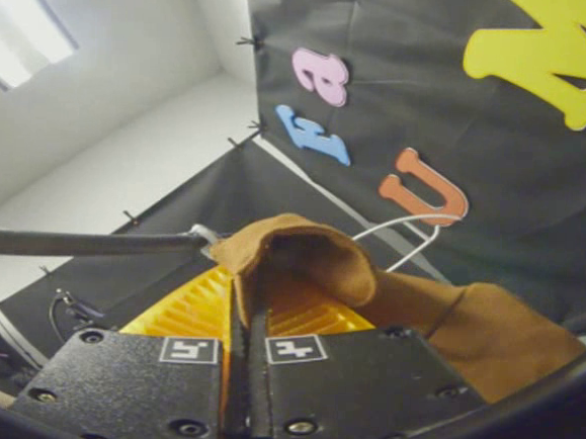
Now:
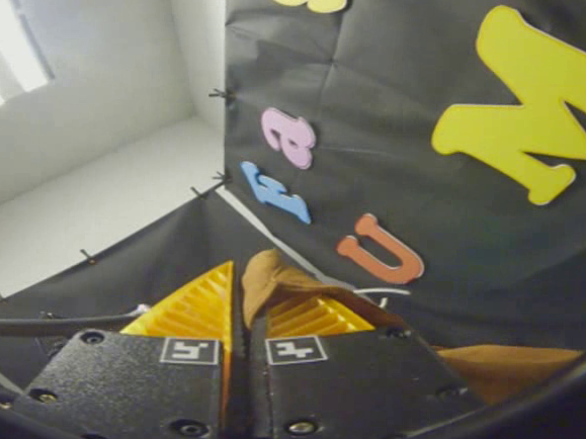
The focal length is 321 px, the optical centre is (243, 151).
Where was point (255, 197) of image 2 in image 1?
[292, 142]
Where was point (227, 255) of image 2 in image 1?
[265, 208]
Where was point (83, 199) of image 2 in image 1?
[122, 164]
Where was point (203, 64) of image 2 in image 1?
[225, 19]
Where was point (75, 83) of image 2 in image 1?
[100, 50]
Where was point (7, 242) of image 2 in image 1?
[50, 215]
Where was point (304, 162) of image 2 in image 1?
[338, 99]
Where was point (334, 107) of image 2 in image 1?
[363, 41]
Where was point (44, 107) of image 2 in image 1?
[72, 77]
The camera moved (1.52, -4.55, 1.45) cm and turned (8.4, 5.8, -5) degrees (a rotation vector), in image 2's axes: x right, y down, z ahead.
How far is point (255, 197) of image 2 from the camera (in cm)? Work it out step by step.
Match in image 1: (292, 142)
Lens distortion: too large to triangulate
Depth by eye: about 137.0 cm
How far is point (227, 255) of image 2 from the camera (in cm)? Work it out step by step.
Match in image 1: (265, 208)
Lens distortion: too large to triangulate
Depth by eye: about 135.9 cm
